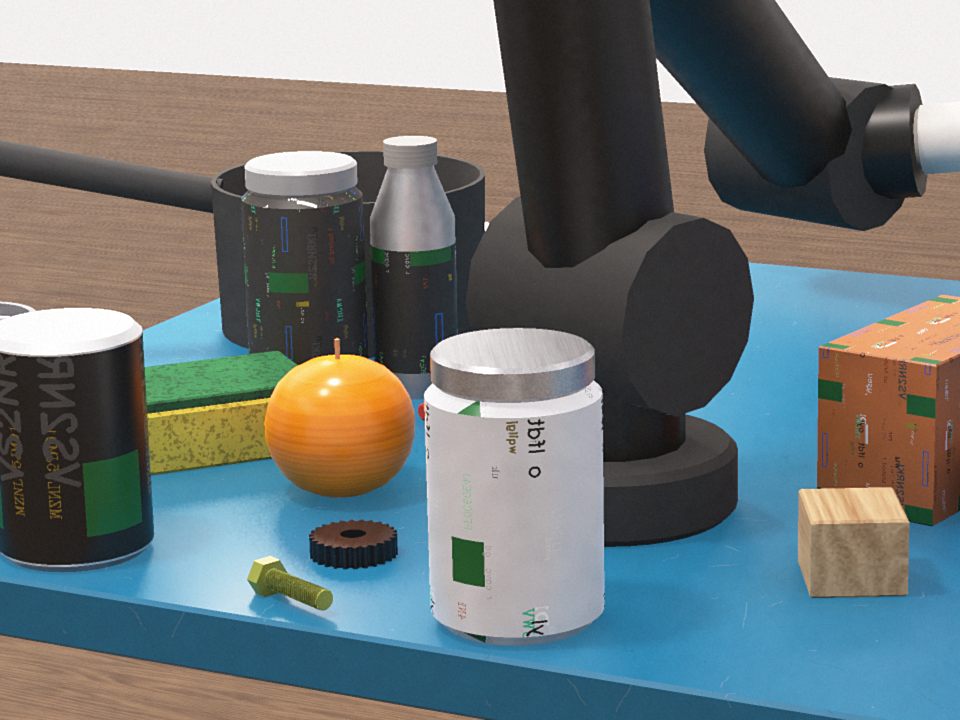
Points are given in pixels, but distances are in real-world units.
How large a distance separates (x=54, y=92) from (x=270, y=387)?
5.267 meters

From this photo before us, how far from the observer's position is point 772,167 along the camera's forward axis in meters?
1.640

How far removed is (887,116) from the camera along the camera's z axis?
167.6 centimetres

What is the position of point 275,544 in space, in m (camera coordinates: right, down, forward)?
(-0.098, 0.088, 1.264)

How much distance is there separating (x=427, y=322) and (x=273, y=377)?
122 mm

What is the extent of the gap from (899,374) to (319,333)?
0.357 meters

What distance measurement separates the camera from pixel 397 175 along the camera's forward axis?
1.480 meters

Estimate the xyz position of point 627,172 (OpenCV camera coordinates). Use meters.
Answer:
(0.068, -0.086, 1.220)

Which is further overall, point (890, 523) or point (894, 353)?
point (894, 353)

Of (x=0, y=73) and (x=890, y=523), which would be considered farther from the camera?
(x=0, y=73)

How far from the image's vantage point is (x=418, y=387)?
59.02 inches

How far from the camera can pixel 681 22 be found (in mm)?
1370

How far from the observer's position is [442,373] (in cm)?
111.3

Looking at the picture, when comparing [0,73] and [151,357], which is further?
[0,73]

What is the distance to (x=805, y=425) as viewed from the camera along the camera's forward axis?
1.435 metres

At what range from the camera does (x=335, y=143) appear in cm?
577.4

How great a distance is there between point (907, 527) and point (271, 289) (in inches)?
17.31
